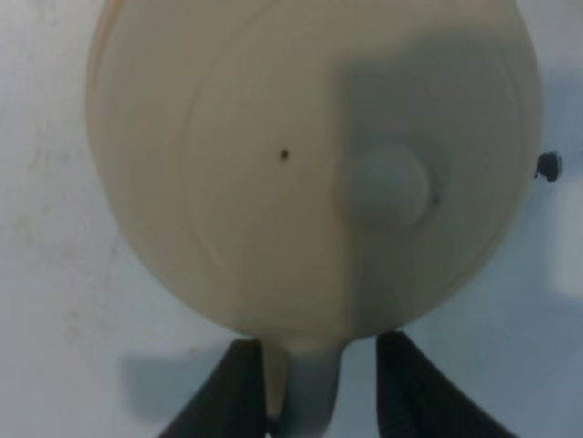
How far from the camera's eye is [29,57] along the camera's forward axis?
14.3cm

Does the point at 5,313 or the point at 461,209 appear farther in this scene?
the point at 5,313

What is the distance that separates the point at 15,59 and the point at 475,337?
0.161 metres

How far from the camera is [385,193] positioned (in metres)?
0.100

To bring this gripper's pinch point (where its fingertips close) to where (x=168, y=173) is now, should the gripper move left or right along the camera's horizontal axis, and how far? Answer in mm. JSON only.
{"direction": "left", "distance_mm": 26}

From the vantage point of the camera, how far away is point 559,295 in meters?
0.187

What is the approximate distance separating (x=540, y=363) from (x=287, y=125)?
0.146 meters

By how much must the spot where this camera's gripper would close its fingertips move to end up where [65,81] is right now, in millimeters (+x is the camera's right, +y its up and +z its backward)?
(-62, 66, -26)

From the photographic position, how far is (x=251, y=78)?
3.82 inches

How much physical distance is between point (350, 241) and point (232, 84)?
3.6 centimetres

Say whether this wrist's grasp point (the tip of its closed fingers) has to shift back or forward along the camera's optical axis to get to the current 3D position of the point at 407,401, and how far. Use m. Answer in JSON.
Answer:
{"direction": "back", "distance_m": 0.030}

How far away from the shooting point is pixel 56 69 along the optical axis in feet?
0.475

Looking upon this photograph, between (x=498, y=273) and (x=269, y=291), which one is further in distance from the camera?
(x=498, y=273)

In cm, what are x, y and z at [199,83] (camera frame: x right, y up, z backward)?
(-1.7, 2.4, -9.8)

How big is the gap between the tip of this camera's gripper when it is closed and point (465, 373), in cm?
9.3

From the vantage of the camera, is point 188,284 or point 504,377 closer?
point 188,284

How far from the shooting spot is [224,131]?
10.0cm

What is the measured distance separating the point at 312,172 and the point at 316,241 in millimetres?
13

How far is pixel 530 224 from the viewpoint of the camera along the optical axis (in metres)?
0.177

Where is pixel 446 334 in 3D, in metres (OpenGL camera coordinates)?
(0.051, -0.038, -0.186)

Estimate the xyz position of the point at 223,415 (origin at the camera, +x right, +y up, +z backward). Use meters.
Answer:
(-0.011, -0.030, -0.086)

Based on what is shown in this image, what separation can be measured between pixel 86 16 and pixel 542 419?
19.8 cm

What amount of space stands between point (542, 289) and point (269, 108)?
13.0 cm

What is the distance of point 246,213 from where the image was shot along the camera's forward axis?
10.3cm

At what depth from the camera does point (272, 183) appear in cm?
10.1
